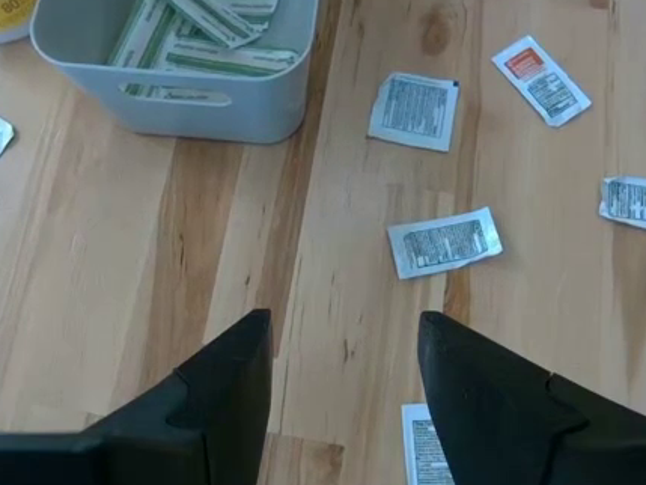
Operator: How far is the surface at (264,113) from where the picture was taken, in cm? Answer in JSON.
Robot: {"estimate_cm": 26.7}
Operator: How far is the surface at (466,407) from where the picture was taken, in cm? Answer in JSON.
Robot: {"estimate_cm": 8.3}
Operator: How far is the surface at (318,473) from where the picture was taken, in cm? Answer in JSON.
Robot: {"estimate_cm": 25.6}
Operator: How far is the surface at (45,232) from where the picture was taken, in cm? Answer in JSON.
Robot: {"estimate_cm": 29.1}
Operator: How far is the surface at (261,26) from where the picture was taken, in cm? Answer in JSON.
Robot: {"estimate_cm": 32.0}
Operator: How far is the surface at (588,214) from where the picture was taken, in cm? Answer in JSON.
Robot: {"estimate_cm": 29.3}
